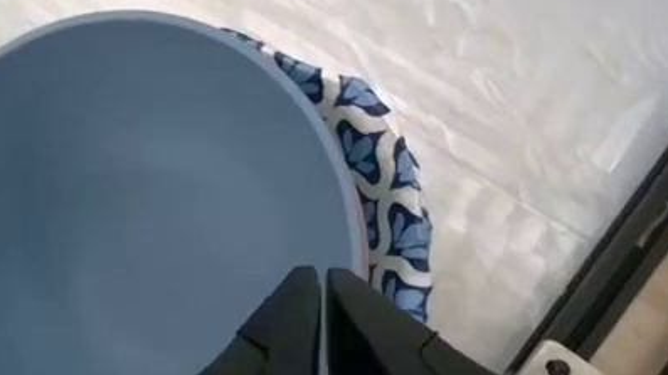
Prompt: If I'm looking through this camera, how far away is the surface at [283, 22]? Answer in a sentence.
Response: The camera is separated from the surface at [283, 22] by 28 cm.

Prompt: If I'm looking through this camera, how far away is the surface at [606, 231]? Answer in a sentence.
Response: The camera is separated from the surface at [606, 231] by 27 cm.

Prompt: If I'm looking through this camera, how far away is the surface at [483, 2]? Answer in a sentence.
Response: The camera is separated from the surface at [483, 2] by 28 cm.

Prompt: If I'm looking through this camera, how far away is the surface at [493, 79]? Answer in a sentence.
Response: The camera is separated from the surface at [493, 79] by 27 cm.

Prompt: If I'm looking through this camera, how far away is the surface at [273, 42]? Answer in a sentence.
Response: The camera is separated from the surface at [273, 42] by 28 cm.

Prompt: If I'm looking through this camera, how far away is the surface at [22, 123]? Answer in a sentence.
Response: The camera is separated from the surface at [22, 123] by 17 cm.

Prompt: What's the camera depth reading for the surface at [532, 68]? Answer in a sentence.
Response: The depth of the surface at [532, 68] is 27 cm.

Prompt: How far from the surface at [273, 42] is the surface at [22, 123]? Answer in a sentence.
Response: The distance separating the surface at [22, 123] and the surface at [273, 42] is roughly 14 cm.

